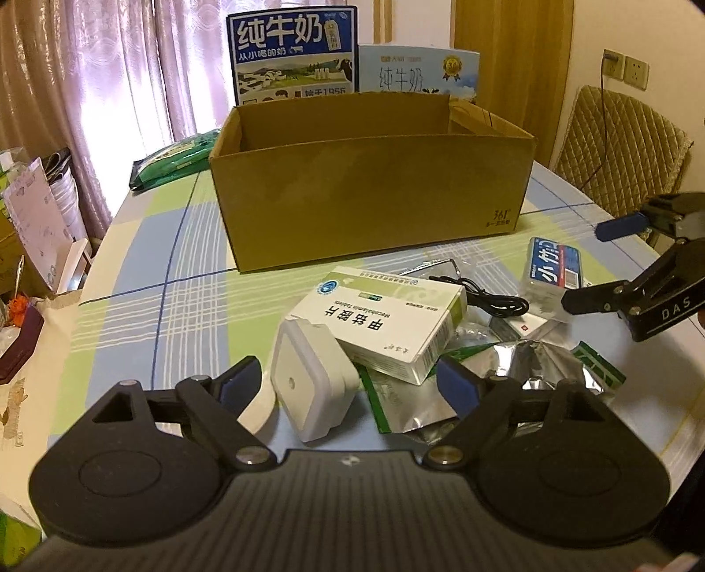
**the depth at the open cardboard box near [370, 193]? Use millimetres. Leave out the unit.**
298

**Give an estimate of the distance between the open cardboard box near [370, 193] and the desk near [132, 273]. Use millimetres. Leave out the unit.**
291

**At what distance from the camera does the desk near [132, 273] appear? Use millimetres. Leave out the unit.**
331

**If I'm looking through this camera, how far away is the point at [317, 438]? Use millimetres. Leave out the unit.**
187

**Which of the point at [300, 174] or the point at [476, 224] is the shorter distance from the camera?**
point at [300, 174]

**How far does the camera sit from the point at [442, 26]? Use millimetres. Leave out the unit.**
628

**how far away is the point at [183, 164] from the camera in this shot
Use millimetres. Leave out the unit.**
508

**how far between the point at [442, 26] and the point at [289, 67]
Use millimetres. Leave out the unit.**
471

